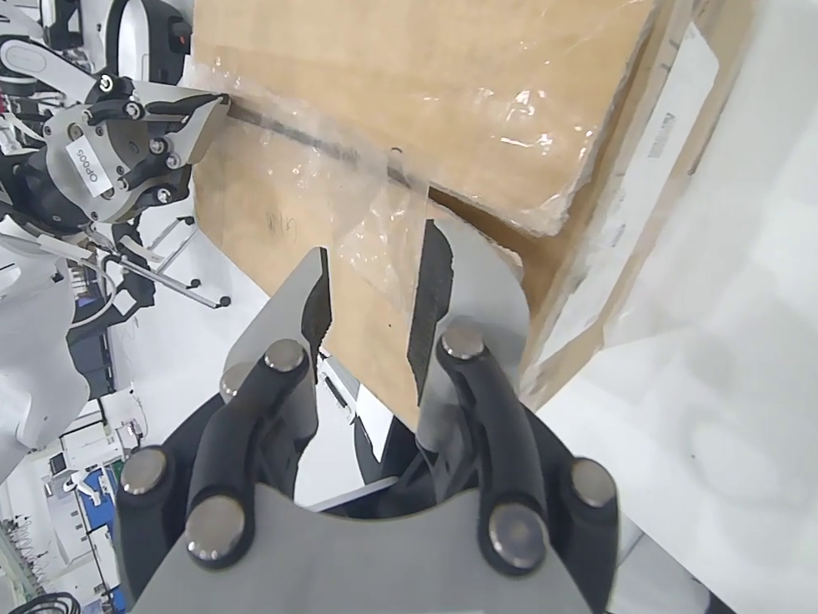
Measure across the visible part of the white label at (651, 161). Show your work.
Real span: about 12.3 cm
Edge pixels: (568, 342), (707, 42)
Span in pixels = sqrt((707 - 568)^2 + (342 - 42)^2) = 331 px
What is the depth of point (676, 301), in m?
0.236
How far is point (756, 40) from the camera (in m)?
0.184
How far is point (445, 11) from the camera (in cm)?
13.0
